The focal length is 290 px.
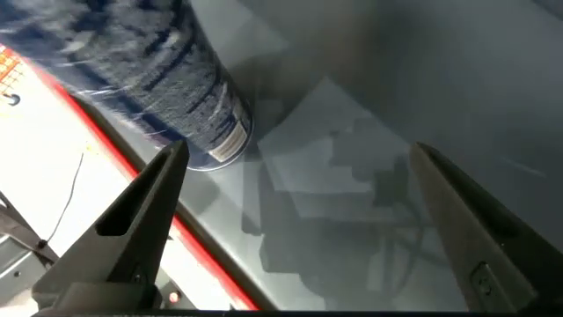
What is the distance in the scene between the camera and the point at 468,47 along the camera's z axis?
233 mm

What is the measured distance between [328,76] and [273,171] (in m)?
0.090

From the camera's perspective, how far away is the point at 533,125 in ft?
0.707

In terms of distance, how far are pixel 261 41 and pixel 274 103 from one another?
0.058 meters

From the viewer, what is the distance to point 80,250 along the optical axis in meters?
0.071

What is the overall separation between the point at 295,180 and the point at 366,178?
52mm

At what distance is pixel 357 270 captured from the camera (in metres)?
0.198

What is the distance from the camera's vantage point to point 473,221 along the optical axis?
0.271 feet

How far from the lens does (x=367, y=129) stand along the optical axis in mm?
221

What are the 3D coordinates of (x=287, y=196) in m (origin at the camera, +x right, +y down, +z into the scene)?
(0.005, 0.029, 0.212)

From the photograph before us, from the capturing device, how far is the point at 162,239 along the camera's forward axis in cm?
9.5

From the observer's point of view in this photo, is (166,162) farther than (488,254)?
Yes

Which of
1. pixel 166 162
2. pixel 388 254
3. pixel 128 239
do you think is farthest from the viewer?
pixel 388 254

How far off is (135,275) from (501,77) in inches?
10.89

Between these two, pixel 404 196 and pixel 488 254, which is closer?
pixel 488 254

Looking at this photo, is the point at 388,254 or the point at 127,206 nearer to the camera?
the point at 127,206

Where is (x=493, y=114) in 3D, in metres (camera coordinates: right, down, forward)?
(0.162, -0.033, 0.219)

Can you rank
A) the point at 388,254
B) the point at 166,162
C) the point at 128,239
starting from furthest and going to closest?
1. the point at 388,254
2. the point at 166,162
3. the point at 128,239

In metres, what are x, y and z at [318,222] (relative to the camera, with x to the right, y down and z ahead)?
(0.027, 0.046, 0.207)

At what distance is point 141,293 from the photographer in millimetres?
63

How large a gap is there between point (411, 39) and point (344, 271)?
19.2cm

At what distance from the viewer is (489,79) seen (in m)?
0.226

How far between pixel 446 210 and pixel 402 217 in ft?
0.377
